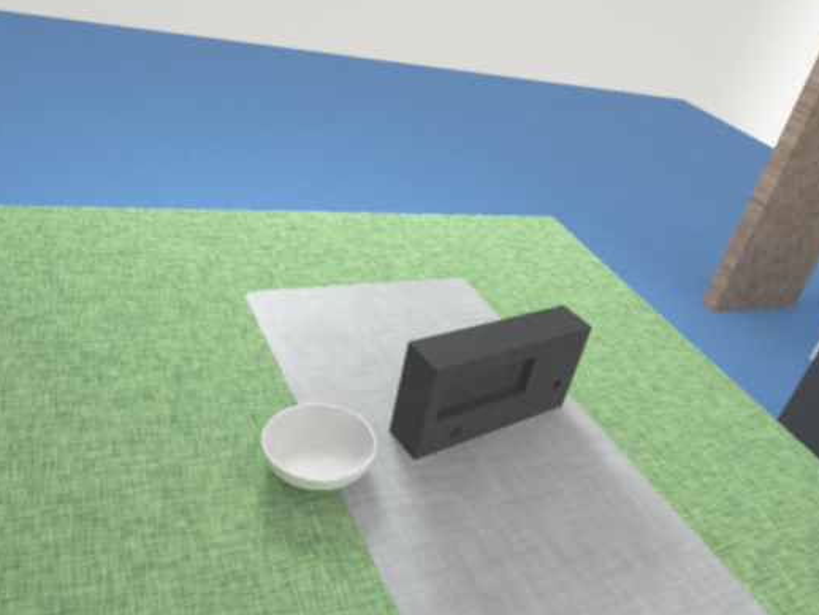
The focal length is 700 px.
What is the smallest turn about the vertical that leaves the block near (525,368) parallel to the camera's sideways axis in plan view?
Approx. 34°
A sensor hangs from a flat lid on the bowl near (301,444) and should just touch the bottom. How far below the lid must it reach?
Approx. 0.02 m
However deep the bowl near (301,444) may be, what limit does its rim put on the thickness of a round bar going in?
Approx. 0.08 m
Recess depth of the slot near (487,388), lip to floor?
Approx. 0.01 m
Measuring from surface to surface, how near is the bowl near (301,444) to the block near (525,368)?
Approx. 0.03 m
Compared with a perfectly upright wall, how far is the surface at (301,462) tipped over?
Approx. 90°
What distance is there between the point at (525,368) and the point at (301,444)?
Approx. 0.21 m
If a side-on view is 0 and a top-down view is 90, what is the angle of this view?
Approx. 31°
